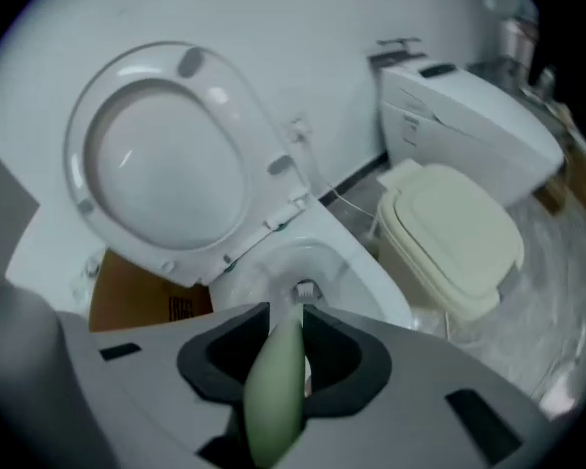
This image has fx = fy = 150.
The z-distance from the camera to the spot at 306,258 is 38.1 cm.
The estimated depth of the bowl located at 351,275 from the camera is 26.3 cm.
The distance from the camera to the spot at 208,279 is 32.4 cm.
The spot at 240,202 is at a depth of 25.9 cm.
Relative to the camera, the spot at 413,170 sits at a depth of 25.6 cm.
The estimated distance from the bowl located at 351,275 to the spot at 173,249 is 34.2 cm.
The spot at 173,249 appears at a camera distance of 24.6 cm.
